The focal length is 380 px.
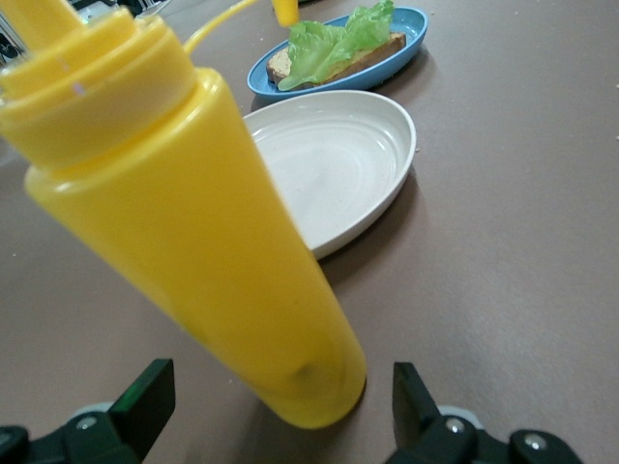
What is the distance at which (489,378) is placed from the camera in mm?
148

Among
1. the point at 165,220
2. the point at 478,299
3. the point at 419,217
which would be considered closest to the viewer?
the point at 165,220

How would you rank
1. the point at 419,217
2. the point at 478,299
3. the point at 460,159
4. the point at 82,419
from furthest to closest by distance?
1. the point at 460,159
2. the point at 419,217
3. the point at 478,299
4. the point at 82,419

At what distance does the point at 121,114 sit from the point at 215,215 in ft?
0.090

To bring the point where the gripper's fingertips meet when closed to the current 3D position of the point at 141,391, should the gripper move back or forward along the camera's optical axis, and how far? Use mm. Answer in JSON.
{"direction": "back", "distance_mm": 41}

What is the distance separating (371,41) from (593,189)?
255 millimetres

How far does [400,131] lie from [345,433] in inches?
7.59

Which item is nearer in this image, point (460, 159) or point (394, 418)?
point (394, 418)

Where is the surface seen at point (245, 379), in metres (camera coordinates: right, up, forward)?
(-0.024, -0.052, 0.133)

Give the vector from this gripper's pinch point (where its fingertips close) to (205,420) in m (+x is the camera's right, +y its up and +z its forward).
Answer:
(-0.040, -0.029, 0.013)

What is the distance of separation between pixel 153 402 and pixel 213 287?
0.064 metres

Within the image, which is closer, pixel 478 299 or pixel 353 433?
pixel 353 433

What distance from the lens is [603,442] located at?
0.123m

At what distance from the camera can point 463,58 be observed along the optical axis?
33.4 centimetres

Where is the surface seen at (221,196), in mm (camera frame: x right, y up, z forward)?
(-20, 8, 84)

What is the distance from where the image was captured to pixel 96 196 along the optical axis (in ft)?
0.235

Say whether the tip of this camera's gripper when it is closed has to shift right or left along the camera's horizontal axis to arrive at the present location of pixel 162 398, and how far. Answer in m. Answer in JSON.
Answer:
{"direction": "left", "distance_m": 0.044}

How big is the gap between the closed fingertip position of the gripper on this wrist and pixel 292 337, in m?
0.051

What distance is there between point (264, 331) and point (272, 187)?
0.043 m

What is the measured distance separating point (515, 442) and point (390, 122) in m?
0.224

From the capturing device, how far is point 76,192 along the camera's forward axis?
0.071 meters

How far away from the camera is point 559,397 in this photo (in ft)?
0.444

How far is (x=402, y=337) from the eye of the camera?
0.172 m

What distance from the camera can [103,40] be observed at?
0.066m

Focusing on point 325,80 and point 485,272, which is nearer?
point 485,272

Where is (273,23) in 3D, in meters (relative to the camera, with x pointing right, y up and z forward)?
(-0.066, 0.364, 0.643)

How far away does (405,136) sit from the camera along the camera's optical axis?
0.828 ft
